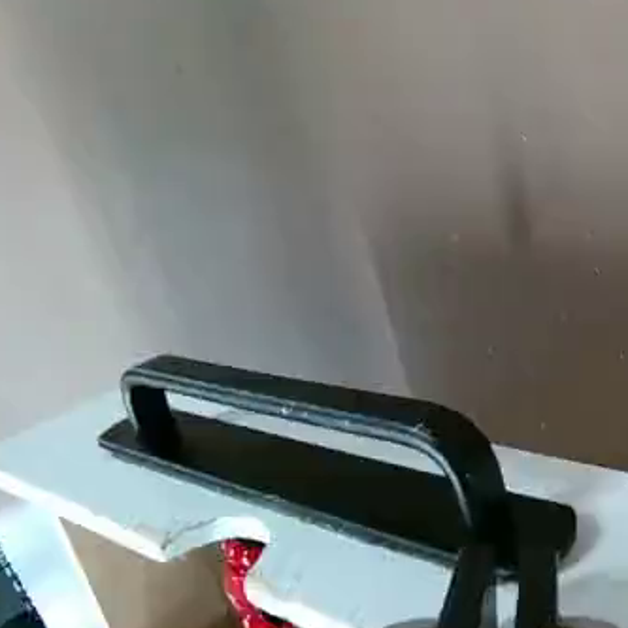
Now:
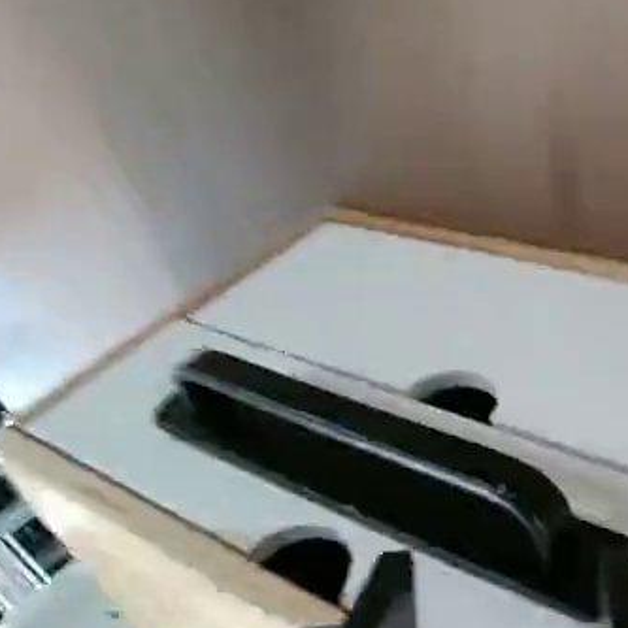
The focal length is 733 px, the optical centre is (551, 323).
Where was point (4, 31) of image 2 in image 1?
[105, 315]
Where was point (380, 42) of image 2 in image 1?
[406, 337]
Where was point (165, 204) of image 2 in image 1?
hidden
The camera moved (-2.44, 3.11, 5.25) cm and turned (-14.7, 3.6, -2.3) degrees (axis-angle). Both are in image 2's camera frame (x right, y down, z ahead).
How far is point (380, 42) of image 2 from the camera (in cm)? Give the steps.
In image 1: (406, 337)
Lens distortion: small
Corrected for the turn = (406, 337) rotated by (14.7, -3.6, 2.3) degrees = (356, 137)
Shift in y = 137 − 42 = 95 px
Pixels from centre = 137 − 323 = -186 px
Depth = (focal length × move down − pixels from centre × move ahead) ÷ shift = (733 × 3.11 − (-186) × 5.25) ÷ 95 = (2279.63 − (-976.5)) ÷ 95 = 3256.13 ÷ 95 = 34.3 cm
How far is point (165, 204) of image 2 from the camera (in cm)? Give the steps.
In image 1: hidden, so can't triangulate
Estimated depth ≈ 52.8 cm
